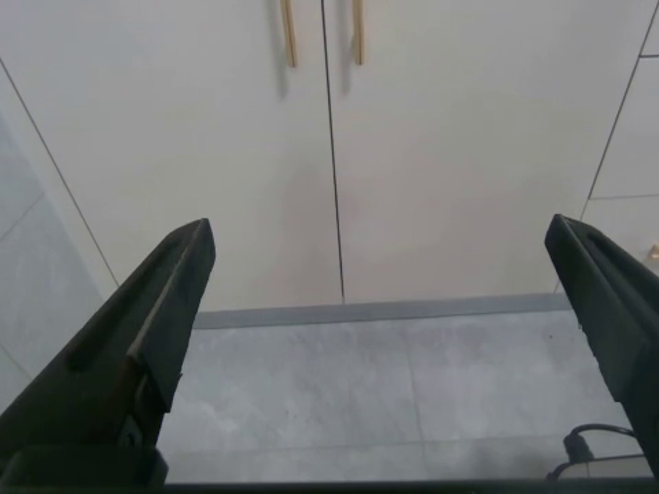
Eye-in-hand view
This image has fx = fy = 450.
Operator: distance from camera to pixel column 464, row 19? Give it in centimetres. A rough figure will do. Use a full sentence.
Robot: The z-distance from the camera to pixel column 464, row 19 is 55 centimetres.
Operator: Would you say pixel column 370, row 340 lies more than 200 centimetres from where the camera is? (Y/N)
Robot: N
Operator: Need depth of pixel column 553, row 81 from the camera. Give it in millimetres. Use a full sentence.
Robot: Relative to the camera, pixel column 553, row 81 sits at a depth of 597 millimetres.
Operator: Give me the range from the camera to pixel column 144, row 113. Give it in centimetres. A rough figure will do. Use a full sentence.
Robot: From the viewpoint of this photo, pixel column 144, row 113 is 63 centimetres away.
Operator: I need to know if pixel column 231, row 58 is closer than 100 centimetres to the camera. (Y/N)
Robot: Y
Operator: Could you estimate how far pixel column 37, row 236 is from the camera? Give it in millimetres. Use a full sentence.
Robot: The estimated depth of pixel column 37, row 236 from the camera is 687 millimetres.
